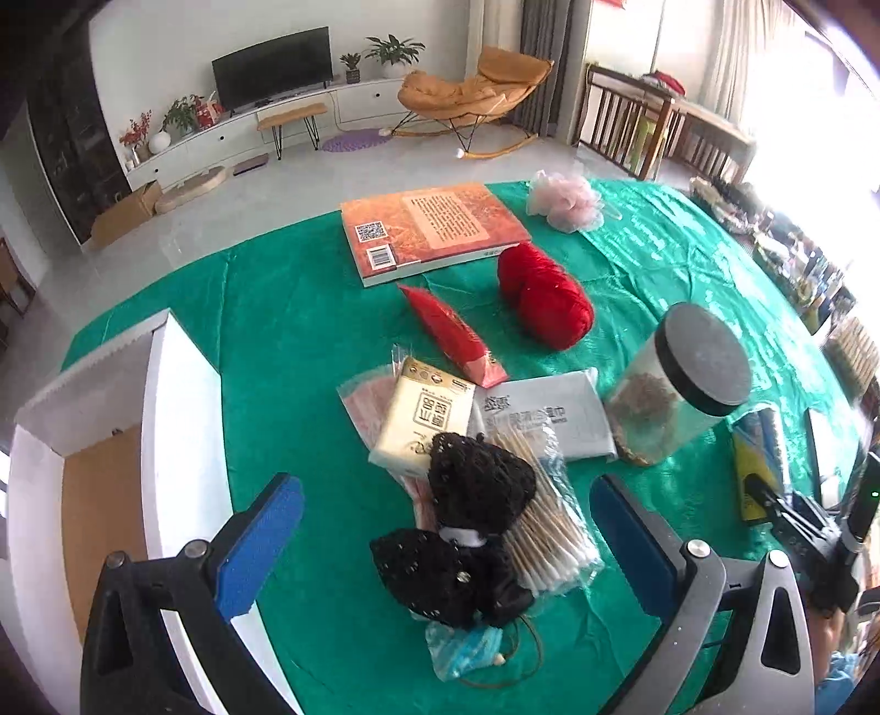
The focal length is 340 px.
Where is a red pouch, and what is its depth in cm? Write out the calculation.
Pixel: (451, 335)
Edges: (438, 346), (465, 322)
Size in the image = √((465 − 438)² + (346 − 322)²) = 36 px
Real size ≈ 3.0 cm
Distance = focal length × real size ÷ size in the image = 340 × 3.0 ÷ 36 = 28.3 cm
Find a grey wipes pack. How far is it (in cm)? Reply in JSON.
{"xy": [555, 416], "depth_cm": 24.9}
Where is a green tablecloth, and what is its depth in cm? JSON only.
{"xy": [286, 307], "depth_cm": 32.6}
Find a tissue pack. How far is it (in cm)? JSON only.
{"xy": [424, 418], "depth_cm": 20.5}
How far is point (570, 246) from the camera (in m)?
0.39
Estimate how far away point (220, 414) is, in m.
0.26
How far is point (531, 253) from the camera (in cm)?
29.4
